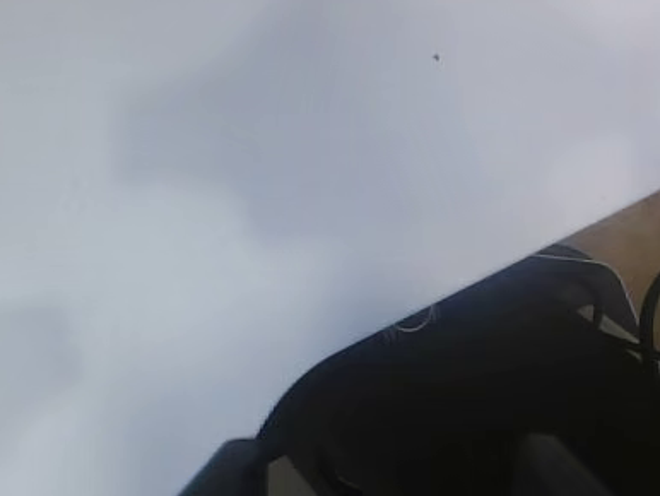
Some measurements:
Input: How far is the spot at pixel (377, 135) from where the picture was taken, in m?
Output: 0.261
Input: what is distance of the spot at pixel (171, 421) to the camera
(Unit: m)
Output: 0.247
Input: So how far away from us is the spot at pixel (378, 295) in this picture, in m?
Output: 0.260
Input: Can you measure the spot at pixel (378, 295) to the spot at pixel (561, 47), in m?
Output: 0.102
Input: What distance is the spot at pixel (366, 76) from the camera at, in m?
Output: 0.261
Input: In this picture, how far from the camera is the spot at pixel (561, 47), in m?
Output: 0.274
